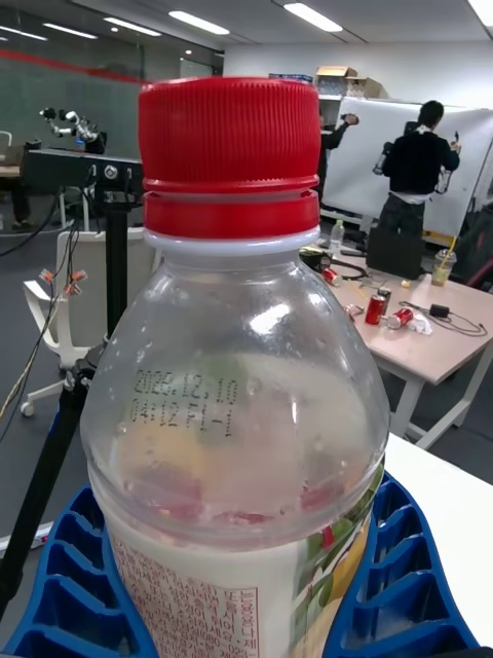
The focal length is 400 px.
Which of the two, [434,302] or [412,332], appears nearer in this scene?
[412,332]

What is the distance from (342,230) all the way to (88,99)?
596.9 cm

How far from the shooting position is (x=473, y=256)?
2.52 meters

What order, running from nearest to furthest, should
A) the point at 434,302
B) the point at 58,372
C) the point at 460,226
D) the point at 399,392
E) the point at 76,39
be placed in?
the point at 434,302 → the point at 58,372 → the point at 399,392 → the point at 460,226 → the point at 76,39

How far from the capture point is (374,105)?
5.47 m

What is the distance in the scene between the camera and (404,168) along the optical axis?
13.122ft

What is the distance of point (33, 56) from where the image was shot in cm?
558.7

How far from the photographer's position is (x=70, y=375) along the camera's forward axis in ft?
2.15

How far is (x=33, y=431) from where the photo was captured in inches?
72.49

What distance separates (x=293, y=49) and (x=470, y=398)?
7.01 m

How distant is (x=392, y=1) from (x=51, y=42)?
4628 mm

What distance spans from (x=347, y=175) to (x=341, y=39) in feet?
7.24

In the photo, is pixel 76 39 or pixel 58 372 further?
pixel 76 39

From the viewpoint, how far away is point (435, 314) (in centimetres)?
162.2

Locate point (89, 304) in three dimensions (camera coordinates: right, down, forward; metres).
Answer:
(-0.632, -0.107, 1.645)

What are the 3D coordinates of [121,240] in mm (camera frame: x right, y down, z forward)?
(-177, -131, 580)

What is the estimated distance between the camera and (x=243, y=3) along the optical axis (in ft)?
17.47

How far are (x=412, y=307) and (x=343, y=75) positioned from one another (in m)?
5.92

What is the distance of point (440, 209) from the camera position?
5542 mm

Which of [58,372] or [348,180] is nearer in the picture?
[58,372]

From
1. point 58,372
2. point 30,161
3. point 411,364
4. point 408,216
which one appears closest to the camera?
point 30,161

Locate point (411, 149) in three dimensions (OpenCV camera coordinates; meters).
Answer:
(1.643, -1.780, 3.924)

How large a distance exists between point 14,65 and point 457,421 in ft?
22.31
